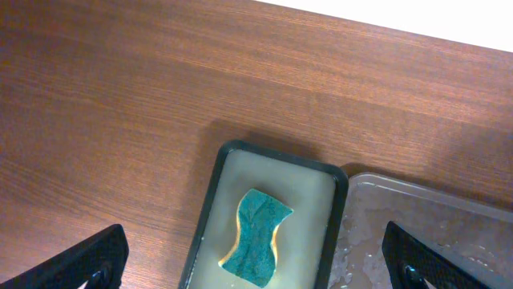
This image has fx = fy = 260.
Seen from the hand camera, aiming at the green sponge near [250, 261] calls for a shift down.
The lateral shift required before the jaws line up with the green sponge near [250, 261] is 0.9 cm left.
